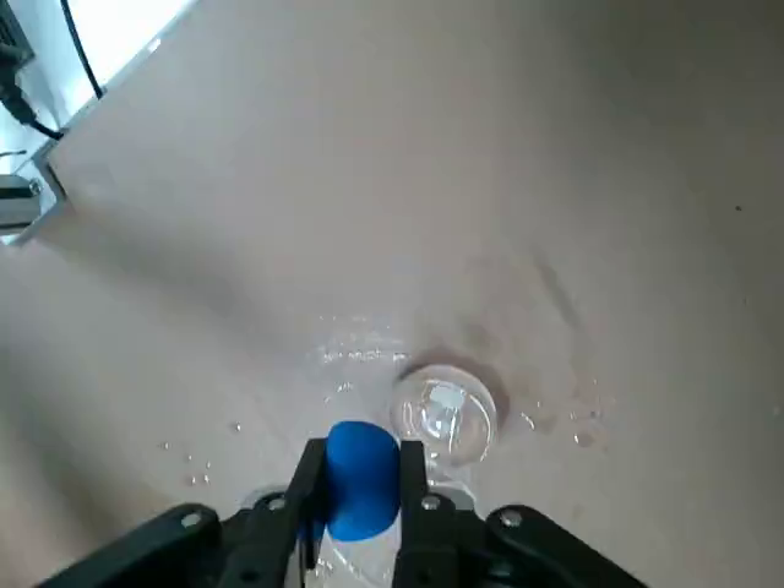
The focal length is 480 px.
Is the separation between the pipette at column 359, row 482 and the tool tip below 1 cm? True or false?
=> false
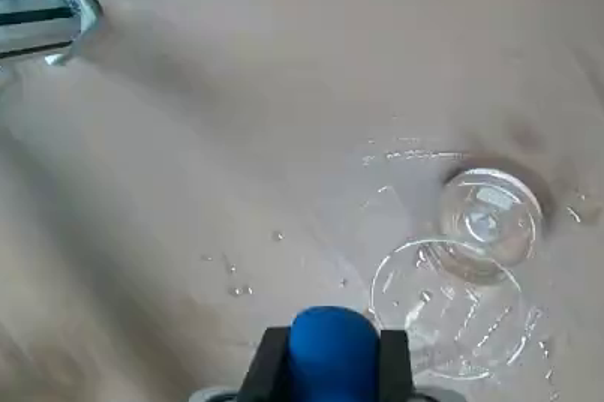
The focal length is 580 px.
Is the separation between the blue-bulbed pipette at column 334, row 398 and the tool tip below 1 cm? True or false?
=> false
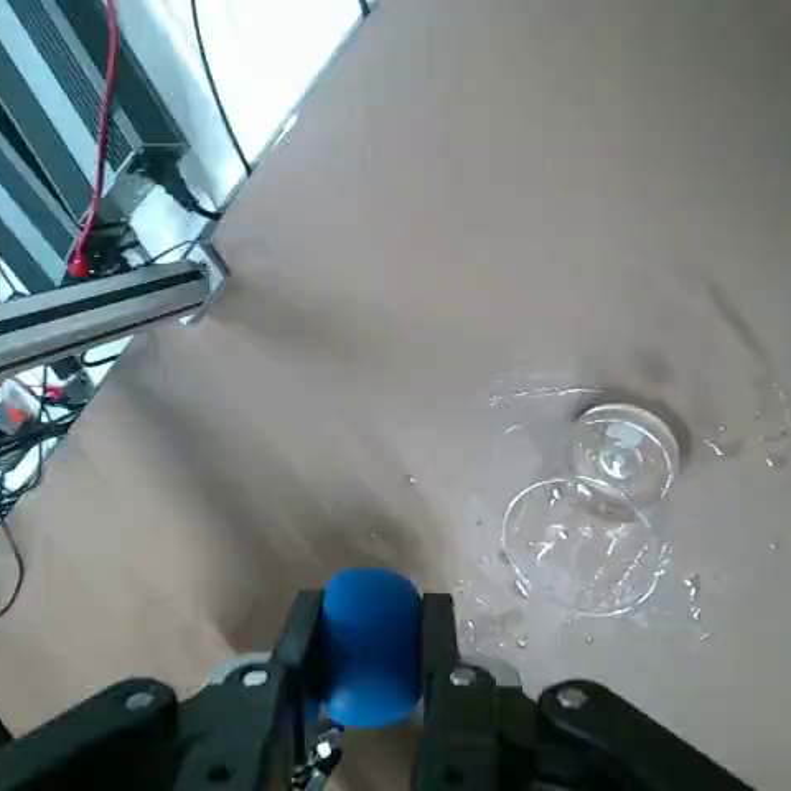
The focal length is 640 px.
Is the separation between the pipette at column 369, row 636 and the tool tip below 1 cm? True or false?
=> false
